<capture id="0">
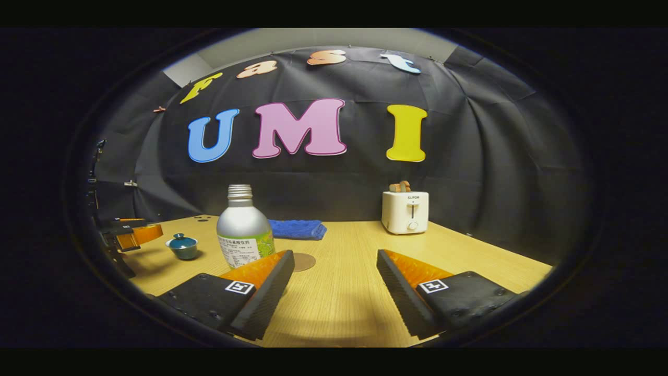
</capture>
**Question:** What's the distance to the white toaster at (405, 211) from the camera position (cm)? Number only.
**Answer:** 44.7

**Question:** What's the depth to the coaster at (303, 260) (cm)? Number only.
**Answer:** 32.5

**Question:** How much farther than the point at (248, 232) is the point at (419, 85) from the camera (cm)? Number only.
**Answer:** 39.4

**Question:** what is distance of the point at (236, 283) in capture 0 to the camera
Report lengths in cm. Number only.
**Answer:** 7.2

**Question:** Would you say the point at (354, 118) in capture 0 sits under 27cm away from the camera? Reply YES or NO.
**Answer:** NO

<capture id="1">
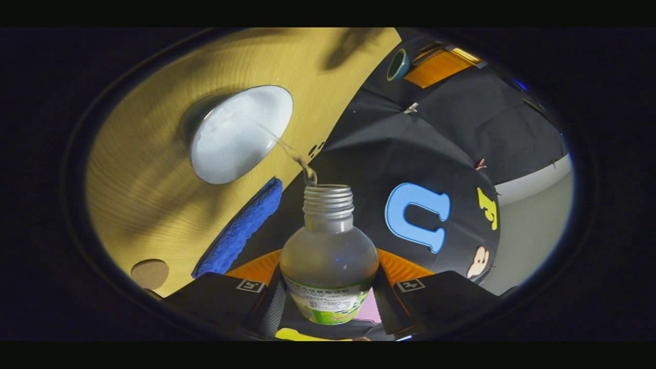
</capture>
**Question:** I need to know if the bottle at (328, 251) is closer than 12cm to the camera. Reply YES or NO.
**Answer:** YES

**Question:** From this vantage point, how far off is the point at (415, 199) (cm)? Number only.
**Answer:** 46.2

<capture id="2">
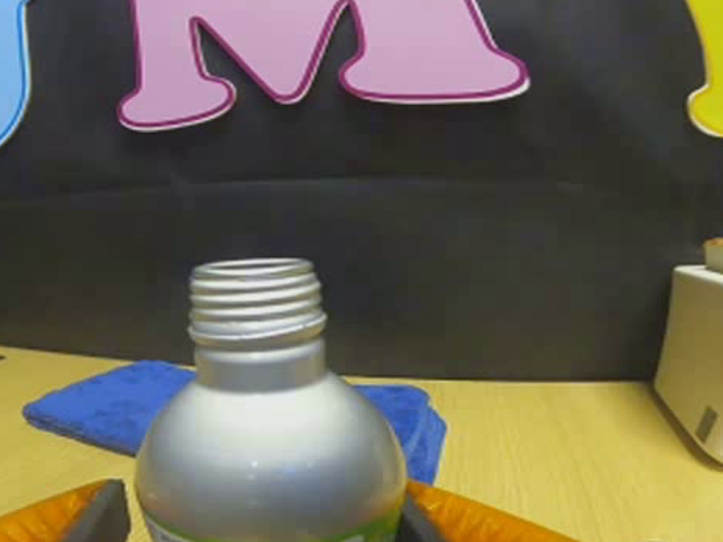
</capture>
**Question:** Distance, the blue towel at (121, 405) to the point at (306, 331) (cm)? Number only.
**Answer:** 35.3

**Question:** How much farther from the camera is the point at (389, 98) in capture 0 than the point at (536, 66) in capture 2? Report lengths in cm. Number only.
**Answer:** 17.8

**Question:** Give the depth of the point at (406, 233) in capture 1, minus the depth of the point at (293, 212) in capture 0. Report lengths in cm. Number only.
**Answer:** -21.2

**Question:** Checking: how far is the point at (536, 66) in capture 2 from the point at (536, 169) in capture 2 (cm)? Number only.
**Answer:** 10.4

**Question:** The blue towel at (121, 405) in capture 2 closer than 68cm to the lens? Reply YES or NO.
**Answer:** YES

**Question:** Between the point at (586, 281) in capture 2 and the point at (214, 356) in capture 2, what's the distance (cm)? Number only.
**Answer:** 41.2

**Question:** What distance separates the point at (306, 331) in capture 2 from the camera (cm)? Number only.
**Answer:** 11.1

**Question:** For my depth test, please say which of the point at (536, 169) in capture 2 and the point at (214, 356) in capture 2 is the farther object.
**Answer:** point at (536, 169) in capture 2

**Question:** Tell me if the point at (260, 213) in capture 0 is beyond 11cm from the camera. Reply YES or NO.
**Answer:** YES

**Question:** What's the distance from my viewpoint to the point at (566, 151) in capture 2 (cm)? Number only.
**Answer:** 40.2

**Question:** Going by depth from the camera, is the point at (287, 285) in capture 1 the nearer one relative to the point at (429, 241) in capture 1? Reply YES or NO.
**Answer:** YES

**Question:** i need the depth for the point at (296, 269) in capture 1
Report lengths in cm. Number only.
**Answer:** 8.2

